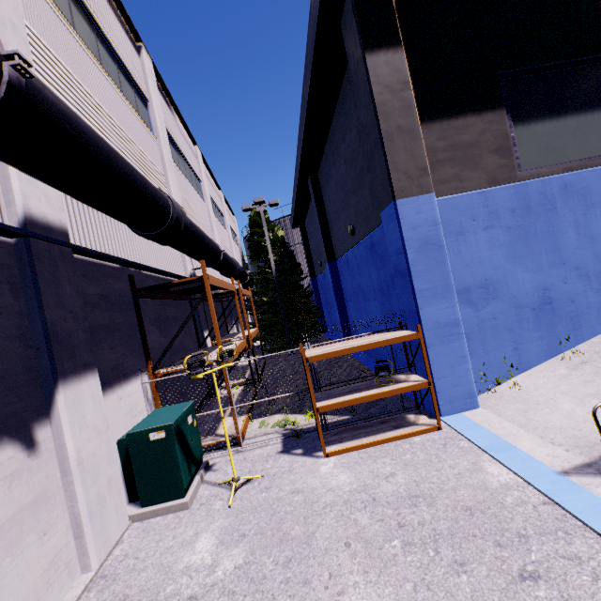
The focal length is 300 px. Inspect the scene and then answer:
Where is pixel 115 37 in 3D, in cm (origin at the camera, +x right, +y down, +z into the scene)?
(-627, -894, 1020)

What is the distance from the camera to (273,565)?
12.8 feet

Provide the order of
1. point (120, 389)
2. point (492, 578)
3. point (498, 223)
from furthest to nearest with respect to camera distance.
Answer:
point (498, 223), point (120, 389), point (492, 578)

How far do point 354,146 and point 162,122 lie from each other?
28.6 feet

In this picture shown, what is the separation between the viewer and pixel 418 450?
19.0ft

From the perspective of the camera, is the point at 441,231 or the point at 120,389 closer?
the point at 120,389

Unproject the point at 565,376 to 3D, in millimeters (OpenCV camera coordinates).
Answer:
(5842, 1665, 6617)

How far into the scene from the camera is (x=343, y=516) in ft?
14.8

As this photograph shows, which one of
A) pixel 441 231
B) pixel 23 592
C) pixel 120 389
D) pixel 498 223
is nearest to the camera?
pixel 23 592

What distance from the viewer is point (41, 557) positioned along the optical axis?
383 cm

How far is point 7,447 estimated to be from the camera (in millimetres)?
3682

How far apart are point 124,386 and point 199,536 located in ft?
11.0

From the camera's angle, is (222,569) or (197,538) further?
(197,538)

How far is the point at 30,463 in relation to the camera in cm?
394

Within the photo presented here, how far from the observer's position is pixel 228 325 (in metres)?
19.3

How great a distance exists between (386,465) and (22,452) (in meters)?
5.53

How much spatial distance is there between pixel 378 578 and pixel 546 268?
7782 mm

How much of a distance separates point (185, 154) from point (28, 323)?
619 inches

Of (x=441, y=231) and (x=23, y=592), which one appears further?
(x=441, y=231)

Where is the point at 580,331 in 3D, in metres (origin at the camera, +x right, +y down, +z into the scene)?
(7.06, 0.77, 7.57)

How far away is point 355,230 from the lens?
12000 millimetres

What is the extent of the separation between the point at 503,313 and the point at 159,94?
16.9m

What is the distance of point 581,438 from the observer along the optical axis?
4930 mm
